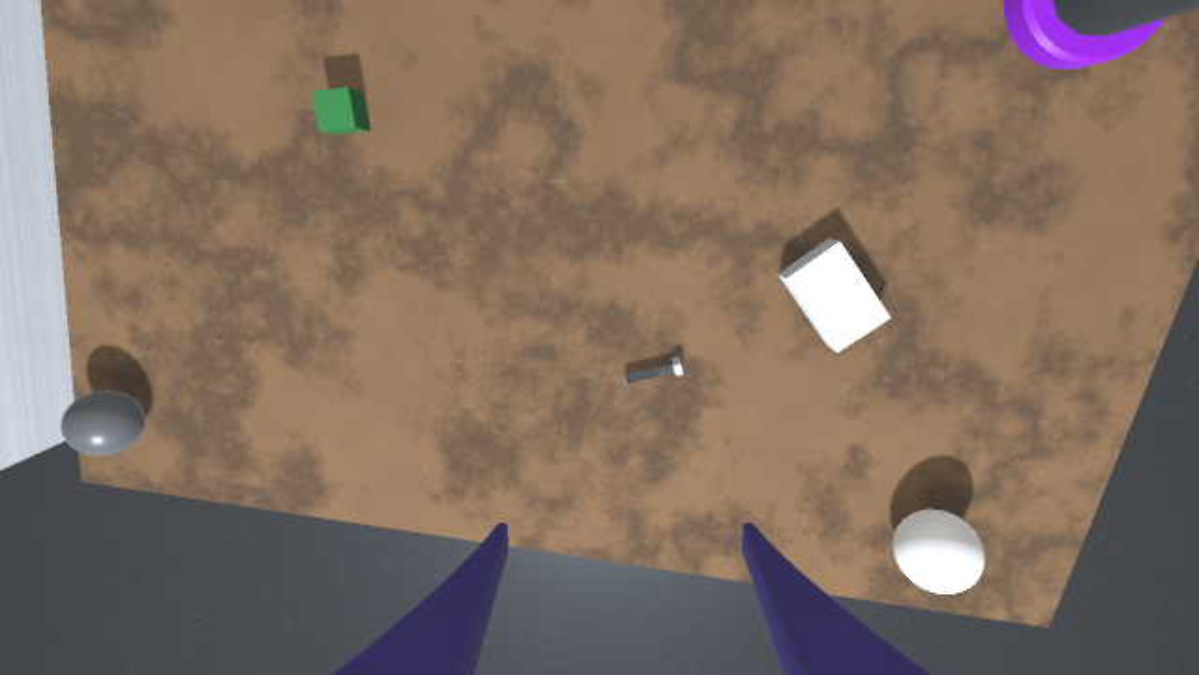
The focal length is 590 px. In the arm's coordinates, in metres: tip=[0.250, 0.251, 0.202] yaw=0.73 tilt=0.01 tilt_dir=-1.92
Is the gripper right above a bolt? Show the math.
Bolt: at (656, 372)
Where the gripper would land: (622, 319)
Gap right in the picture ~ 0.024 m
Gap up in the picture ~ -0.036 m
Picture right, in the arm's axes = (cos(yaw), sin(yaw)) = (cos(0.73), sin(0.73)) = (0.745, 0.667)
Picture up, in the arm's axes = (-sin(yaw), cos(yaw)) = (-0.667, 0.745)
Move = gap right * picture right + gap up * picture up = 0.024 * (0.745, 0.667) + (-0.036) * (-0.667, 0.745) = (0.042, -0.011) m
New position = tip + move = (0.250, 0.251) + (0.042, -0.011) = (0.292, 0.240) m
Distance to move = sqrt(0.042**2 + (-0.011)**2) = 0.043 m
Lined up (within 0.02 m)? 0.043 >= 0.02, so no
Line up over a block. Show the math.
Block: at (834, 295)
Where the gripper would land: (622, 319)
Gap right in the picture ~ 0.138 m
Gap up in the picture ~ 0.020 m
Picture right, in the arm's axes = (cos(yaw), sin(yaw)) = (cos(0.73), sin(0.73)) = (0.745, 0.667)
Picture up, in the arm's axes = (-sin(yaw), cos(yaw)) = (-0.667, 0.745)
Move = gap right * picture right + gap up * picture up = 0.138 * (0.745, 0.667) + 0.020 * (-0.667, 0.745) = (0.089, 0.107) m
New position = tip + move = (0.250, 0.251) + (0.089, 0.107) = (0.339, 0.358) m
Distance to move = sqrt(0.089**2 + 0.107**2) = 0.139 m
Lined up to begin with (within 0.02 m)? 0.139 >= 0.02, so no
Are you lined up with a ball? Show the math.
Ball: at (939, 552)
Where the gripper would land: (622, 319)
Gap right in the picture ~ 0.212 m
Gap up in the picture ~ -0.151 m
Picture right, in the arm's axes = (cos(yaw), sin(yaw)) = (cos(0.73), sin(0.73)) = (0.745, 0.667)
Picture up, in the arm's axes = (-sin(yaw), cos(yaw)) = (-0.667, 0.745)
Move = gap right * picture right + gap up * picture up = 0.212 * (0.745, 0.667) + (-0.151) * (-0.667, 0.745) = (0.259, 0.029) m
New position = tip + move = (0.250, 0.251) + (0.259, 0.029) = (0.509, 0.280) m
Distance to move = sqrt(0.259**2 + 0.029**2) = 0.261 m
Lined up (within 0.02 m)? 0.261 >= 0.02, so no
